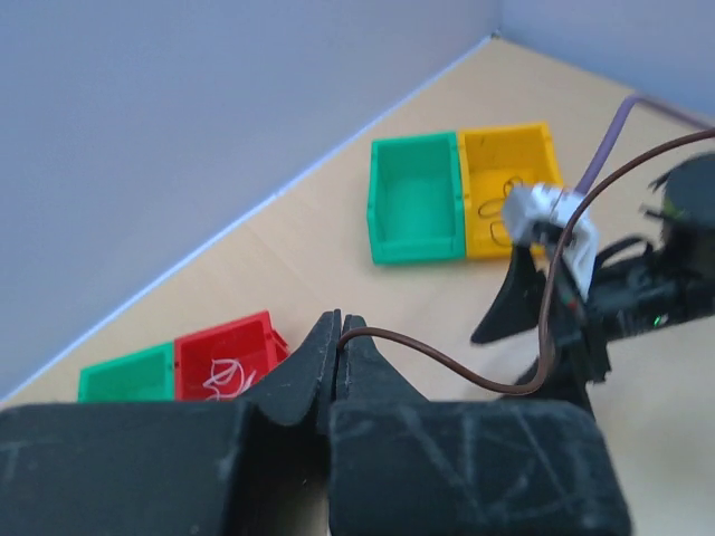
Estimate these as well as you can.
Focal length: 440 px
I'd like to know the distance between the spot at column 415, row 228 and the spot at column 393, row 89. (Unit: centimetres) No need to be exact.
29 centimetres

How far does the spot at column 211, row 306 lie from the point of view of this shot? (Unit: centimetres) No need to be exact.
63 centimetres

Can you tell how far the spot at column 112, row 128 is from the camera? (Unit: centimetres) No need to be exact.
51 centimetres

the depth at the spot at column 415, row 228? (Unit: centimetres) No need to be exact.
62 centimetres

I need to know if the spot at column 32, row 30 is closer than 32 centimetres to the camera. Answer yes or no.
no

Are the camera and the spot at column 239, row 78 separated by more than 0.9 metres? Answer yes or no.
no

